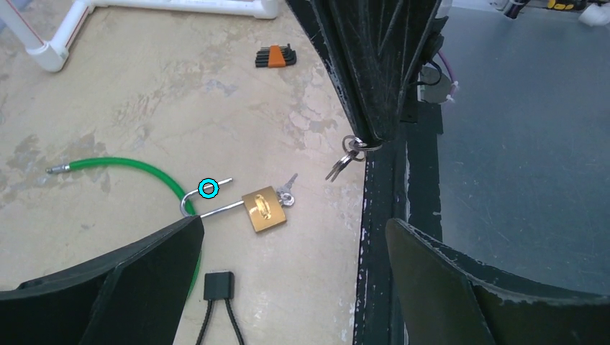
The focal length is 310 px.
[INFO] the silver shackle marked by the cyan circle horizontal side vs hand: Left
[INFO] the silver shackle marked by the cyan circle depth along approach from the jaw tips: 0.204 m
